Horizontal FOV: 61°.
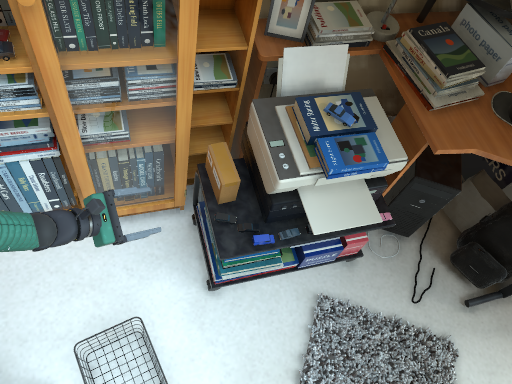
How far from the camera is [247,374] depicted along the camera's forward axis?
59.79 inches

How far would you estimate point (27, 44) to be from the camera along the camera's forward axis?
0.935 meters

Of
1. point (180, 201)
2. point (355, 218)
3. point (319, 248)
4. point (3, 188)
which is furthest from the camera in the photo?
point (180, 201)

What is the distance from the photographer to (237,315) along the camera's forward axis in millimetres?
1616

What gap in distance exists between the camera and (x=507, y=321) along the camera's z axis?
5.896 feet

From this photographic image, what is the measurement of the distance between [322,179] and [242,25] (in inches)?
20.43

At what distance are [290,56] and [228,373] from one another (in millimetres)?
1077

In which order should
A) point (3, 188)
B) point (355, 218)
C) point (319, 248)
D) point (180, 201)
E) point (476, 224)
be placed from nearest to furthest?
point (355, 218)
point (3, 188)
point (319, 248)
point (180, 201)
point (476, 224)

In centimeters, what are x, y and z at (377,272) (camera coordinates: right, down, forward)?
(50.7, 33.6, 180.7)

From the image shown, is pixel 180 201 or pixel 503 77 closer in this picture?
pixel 503 77

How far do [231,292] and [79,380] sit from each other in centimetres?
58.8

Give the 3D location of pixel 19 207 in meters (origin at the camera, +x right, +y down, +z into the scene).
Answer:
(-0.816, 0.054, 1.494)

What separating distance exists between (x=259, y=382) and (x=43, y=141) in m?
1.062

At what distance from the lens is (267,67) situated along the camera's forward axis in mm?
1645

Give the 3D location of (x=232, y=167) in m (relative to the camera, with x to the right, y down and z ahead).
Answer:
(-0.072, -0.075, 1.330)

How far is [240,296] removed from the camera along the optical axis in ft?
5.428

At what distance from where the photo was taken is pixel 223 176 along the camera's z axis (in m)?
1.308

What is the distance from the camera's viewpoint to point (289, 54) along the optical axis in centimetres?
126.7

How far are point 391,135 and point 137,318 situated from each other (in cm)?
106.8

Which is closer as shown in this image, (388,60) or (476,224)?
(388,60)

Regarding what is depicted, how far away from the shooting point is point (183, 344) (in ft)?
5.026

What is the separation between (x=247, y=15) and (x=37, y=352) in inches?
49.96

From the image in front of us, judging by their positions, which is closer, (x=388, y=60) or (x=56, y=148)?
(x=56, y=148)
